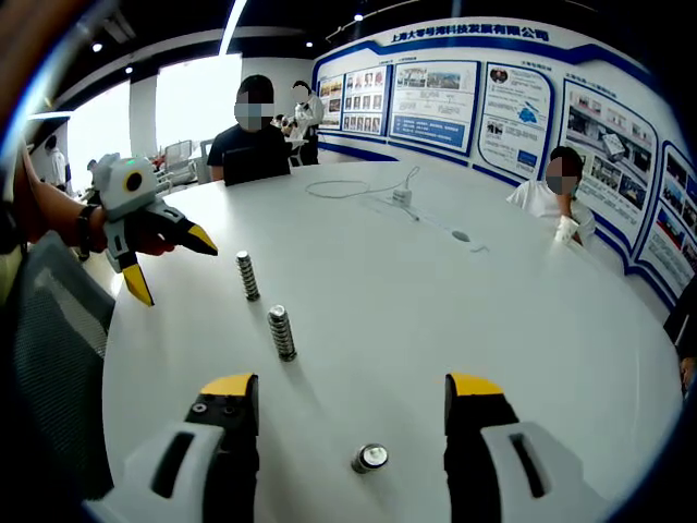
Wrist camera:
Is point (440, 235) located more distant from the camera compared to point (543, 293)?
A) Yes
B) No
A
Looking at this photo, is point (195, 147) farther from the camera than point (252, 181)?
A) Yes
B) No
A
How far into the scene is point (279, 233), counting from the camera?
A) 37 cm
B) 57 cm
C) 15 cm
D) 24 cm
A
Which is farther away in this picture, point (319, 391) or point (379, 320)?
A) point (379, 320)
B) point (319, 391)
A
